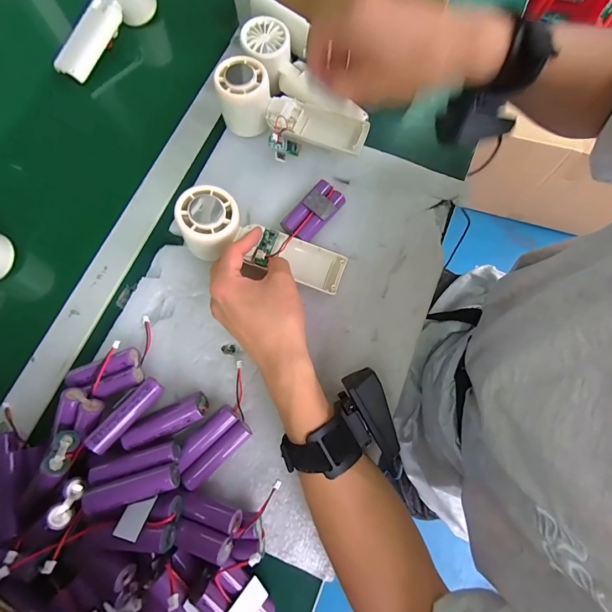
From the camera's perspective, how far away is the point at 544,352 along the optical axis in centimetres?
23.6

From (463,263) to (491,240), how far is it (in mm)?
116

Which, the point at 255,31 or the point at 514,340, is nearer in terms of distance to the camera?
the point at 514,340

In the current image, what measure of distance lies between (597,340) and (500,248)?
1.01 m

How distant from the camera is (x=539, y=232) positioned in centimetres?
111.8

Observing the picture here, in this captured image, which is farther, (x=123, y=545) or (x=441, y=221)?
(x=441, y=221)

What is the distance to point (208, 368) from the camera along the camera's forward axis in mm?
316

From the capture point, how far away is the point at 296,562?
274mm

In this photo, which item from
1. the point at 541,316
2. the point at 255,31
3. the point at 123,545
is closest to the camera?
the point at 123,545

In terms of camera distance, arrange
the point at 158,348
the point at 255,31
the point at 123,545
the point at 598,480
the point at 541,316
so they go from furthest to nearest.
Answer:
the point at 255,31 → the point at 158,348 → the point at 541,316 → the point at 123,545 → the point at 598,480

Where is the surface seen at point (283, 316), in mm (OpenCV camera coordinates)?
(-17, 8, 252)

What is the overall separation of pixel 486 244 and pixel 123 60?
1077 millimetres

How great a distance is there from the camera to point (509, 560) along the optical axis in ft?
0.77

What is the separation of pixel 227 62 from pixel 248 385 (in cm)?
32.7

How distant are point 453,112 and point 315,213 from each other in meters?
0.14

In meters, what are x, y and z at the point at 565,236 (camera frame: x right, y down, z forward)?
(0.881, -0.236, 1.111)

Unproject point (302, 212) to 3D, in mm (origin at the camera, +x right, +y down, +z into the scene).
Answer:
(-4, -96, 334)

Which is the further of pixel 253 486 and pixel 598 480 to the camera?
pixel 253 486

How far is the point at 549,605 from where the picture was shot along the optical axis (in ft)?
0.64

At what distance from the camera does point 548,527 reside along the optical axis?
204 millimetres

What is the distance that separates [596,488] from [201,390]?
0.28m

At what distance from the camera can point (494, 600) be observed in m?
0.23

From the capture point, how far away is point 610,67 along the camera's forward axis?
259mm
